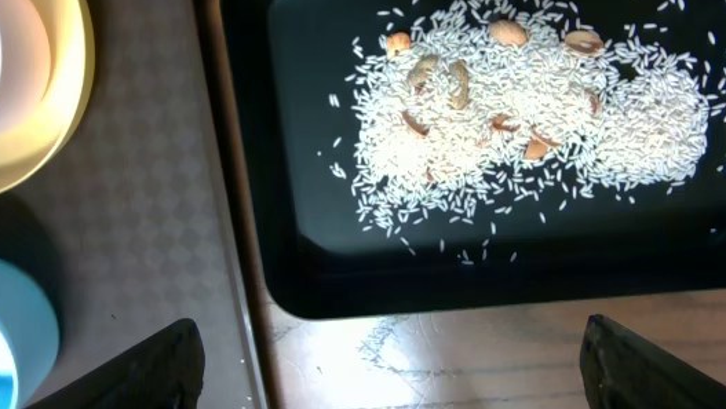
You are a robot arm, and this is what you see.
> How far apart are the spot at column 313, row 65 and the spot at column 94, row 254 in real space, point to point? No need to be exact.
184 millimetres
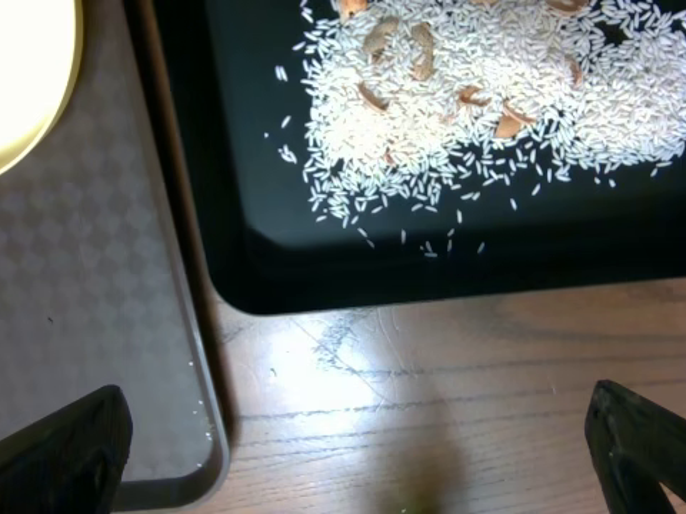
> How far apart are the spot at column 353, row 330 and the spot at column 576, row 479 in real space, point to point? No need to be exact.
172 millimetres
